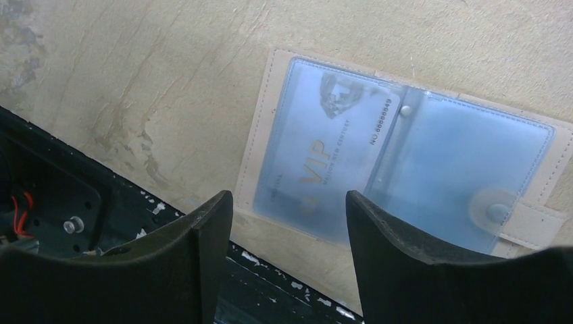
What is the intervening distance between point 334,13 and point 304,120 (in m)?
0.059

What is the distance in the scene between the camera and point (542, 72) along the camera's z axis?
138 millimetres

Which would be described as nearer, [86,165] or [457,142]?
[457,142]

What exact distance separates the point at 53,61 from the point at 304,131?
0.620 feet

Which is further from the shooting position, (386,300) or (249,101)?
(249,101)

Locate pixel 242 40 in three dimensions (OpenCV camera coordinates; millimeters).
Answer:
(-29, -74, 170)

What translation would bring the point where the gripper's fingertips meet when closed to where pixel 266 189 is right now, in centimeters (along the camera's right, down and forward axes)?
(-1.4, -0.1, 3.5)

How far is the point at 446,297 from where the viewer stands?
55 millimetres

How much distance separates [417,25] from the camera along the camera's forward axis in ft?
0.480

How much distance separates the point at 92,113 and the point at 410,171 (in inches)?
8.53

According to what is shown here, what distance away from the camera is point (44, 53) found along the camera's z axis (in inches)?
8.15

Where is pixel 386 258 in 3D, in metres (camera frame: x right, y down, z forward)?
(0.028, 0.027, 0.087)

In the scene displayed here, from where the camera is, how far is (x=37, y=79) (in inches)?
8.40

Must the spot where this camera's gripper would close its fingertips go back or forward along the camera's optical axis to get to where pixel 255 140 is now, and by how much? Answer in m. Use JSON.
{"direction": "forward", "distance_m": 0.031}

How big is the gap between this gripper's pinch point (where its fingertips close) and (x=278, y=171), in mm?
34

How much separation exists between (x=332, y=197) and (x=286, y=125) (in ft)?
0.164

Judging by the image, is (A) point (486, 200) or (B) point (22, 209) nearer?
(A) point (486, 200)

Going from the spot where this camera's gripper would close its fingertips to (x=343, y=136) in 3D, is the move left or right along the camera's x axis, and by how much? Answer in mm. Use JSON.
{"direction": "right", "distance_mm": 31}

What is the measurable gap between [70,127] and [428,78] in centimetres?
24.4

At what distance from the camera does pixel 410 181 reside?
0.159 meters

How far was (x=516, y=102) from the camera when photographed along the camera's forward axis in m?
0.143

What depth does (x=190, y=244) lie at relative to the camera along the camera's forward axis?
88mm

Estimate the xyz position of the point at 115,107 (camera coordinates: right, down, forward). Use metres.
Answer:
(-0.123, -0.041, 0.202)

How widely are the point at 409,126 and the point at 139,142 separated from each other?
175 millimetres

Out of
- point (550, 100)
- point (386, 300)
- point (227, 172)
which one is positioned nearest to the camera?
point (386, 300)

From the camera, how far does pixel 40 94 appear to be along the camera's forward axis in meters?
0.216

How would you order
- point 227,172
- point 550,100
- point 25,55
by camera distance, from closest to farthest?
point 550,100, point 227,172, point 25,55
